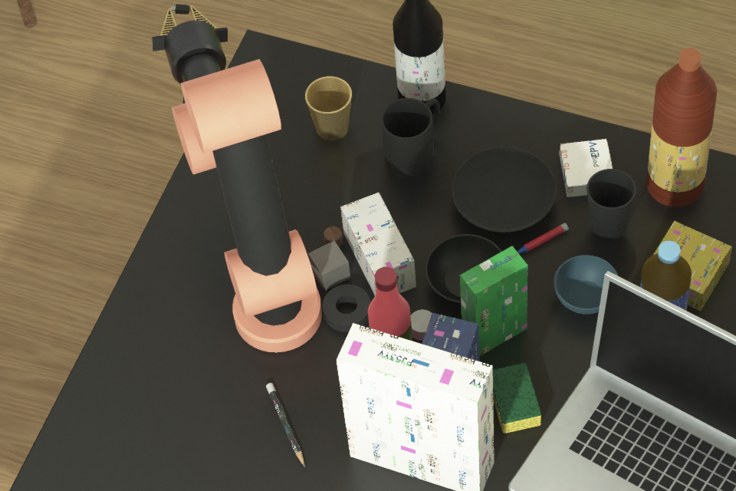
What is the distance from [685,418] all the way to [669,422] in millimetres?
23

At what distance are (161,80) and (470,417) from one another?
1691mm

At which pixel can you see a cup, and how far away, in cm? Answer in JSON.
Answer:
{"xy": [330, 107], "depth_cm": 317.6}

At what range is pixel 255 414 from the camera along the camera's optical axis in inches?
114.33

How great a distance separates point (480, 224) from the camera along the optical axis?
9.973 feet

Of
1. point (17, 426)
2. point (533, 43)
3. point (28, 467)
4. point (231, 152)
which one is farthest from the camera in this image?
point (533, 43)

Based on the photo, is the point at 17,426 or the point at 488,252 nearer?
the point at 488,252

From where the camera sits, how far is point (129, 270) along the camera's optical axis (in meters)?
3.055

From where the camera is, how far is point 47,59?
13.653ft

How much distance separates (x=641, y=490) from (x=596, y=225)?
1.418 feet

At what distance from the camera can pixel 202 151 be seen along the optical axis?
2681mm

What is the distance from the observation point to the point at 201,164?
9.107ft

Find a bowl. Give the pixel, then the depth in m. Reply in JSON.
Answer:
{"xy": [581, 283], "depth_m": 2.989}

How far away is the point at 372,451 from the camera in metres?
2.815

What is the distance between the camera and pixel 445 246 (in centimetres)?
301.1

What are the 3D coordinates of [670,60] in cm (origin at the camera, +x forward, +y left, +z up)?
(406.2, -61.3, 37.4)

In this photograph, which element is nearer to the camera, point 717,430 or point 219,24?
point 717,430

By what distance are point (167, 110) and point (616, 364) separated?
1496mm

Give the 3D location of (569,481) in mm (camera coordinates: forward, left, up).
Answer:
(2802, -281, -330)
